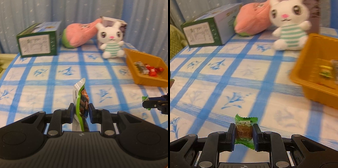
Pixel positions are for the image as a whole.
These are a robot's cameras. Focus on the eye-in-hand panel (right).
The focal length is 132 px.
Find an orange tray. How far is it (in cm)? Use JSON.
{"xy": [331, 95], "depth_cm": 18.5}
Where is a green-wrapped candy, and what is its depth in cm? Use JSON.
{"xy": [245, 128], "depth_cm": 13.2}
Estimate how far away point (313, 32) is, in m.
0.36
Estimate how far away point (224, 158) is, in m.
0.21
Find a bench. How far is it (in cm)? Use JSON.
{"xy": [212, 86], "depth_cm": 34.6}
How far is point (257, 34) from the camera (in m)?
0.50
